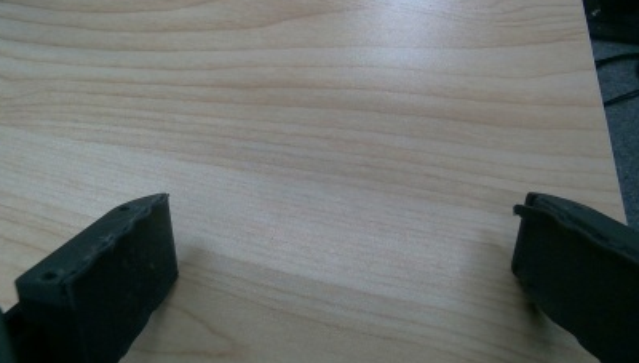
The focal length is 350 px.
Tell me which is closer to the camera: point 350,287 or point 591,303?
point 591,303

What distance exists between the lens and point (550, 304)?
0.073 m

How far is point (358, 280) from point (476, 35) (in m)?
0.106

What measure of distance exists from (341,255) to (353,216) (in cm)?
1.2

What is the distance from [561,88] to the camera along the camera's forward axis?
123 mm

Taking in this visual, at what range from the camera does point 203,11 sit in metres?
0.143

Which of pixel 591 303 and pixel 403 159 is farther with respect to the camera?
pixel 403 159

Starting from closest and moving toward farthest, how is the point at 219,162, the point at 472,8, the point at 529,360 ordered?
the point at 529,360 < the point at 219,162 < the point at 472,8

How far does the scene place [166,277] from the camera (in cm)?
8.1

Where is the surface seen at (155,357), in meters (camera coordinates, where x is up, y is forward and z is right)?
(-0.044, 0.085, -0.041)

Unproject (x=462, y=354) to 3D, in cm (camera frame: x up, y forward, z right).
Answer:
(-4.3, 8.6, 3.5)

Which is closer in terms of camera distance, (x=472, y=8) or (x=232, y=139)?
(x=232, y=139)

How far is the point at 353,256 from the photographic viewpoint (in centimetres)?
9.7

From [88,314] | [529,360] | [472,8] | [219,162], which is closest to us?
[88,314]

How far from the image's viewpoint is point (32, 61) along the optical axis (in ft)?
0.429

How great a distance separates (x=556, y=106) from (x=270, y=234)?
106 mm

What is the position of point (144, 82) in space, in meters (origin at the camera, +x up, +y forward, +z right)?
(0.036, 0.126, -0.064)

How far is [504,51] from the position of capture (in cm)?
13.1

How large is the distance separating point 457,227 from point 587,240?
3.8cm

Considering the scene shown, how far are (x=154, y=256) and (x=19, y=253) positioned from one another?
0.184ft

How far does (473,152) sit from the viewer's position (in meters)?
0.112

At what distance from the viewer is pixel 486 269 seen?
95 mm

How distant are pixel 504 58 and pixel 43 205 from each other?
16.4cm
